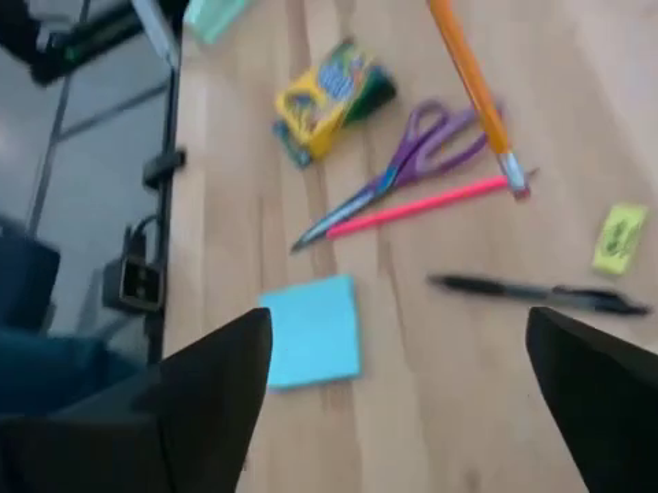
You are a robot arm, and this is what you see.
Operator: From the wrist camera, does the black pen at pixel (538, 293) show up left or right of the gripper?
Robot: right
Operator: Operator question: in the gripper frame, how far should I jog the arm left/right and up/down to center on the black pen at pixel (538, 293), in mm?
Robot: 111 right; 76 down
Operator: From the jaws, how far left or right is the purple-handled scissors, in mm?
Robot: 35 right
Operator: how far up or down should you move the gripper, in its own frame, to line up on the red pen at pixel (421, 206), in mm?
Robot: 37 down
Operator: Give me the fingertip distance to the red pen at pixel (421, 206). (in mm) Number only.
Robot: 254
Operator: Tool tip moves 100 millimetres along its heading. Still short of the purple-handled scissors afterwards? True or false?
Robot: true
